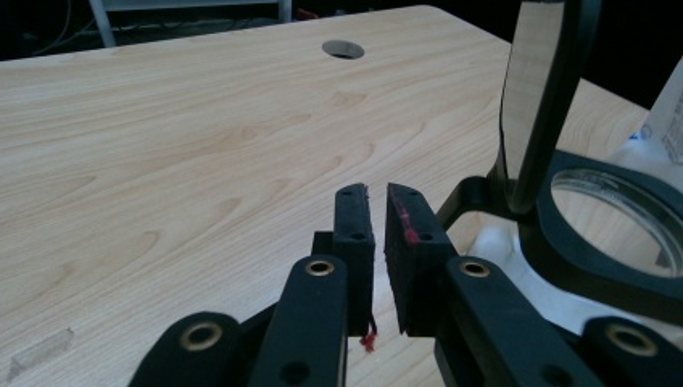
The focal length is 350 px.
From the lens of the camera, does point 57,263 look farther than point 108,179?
No

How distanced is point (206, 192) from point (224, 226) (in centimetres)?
3.0

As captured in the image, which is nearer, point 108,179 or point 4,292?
point 4,292

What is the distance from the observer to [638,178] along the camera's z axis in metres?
0.16

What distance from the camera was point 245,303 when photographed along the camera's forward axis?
0.582 ft

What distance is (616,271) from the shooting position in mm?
119

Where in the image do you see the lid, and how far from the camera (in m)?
[532,89], 0.106 m

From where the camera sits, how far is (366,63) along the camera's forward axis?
0.39 metres

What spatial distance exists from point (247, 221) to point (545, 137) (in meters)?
0.17

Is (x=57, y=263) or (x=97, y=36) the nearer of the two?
(x=57, y=263)

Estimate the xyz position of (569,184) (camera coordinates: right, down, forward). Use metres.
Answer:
(0.107, -0.004, 0.164)

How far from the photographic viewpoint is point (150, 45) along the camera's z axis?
1.122ft

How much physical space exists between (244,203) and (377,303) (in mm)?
103

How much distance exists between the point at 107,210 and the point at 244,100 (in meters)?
0.14

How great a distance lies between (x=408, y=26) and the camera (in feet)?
1.57

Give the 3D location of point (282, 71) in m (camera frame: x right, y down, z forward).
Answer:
(-0.058, -0.121, 0.345)

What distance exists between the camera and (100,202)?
0.21 m

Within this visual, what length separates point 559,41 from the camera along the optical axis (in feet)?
0.28
